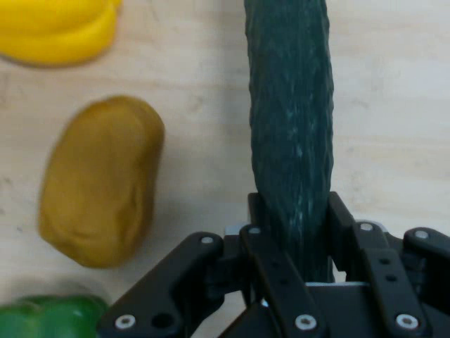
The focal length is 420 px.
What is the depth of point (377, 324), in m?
0.099
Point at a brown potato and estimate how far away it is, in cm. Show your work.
Position in the image: (98, 179)
Endpoints: (86, 266), (112, 97)
Size in the image = √((112 - 86)² + (266 - 97)²) = 171 px
Actual size ≈ 9.0 cm
Depth = focal length · actual size / size in the image = 420 · 9.0 / 171 = 22.1 cm
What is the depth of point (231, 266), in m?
0.145
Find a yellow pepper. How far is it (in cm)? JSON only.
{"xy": [60, 28], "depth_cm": 23.6}
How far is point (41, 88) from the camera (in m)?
0.281
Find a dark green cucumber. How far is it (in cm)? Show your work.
Position in the image: (290, 141)
Endpoints: (251, 141), (332, 137)
Size in the image = √((332 - 251)² + (141 - 137)²) = 81 px
Actual size ≈ 3.4 cm
Depth = focal length · actual size / size in the image = 420 · 3.4 / 81 = 17.6 cm
